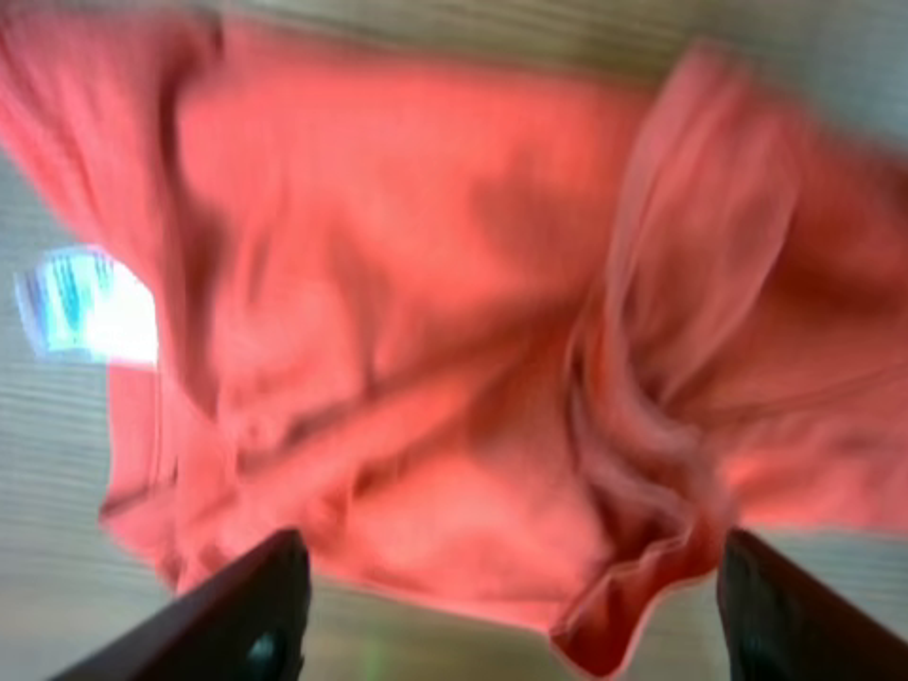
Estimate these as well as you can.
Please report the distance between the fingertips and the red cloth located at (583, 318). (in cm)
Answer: 8.4
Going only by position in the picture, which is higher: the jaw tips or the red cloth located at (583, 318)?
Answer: the red cloth located at (583, 318)
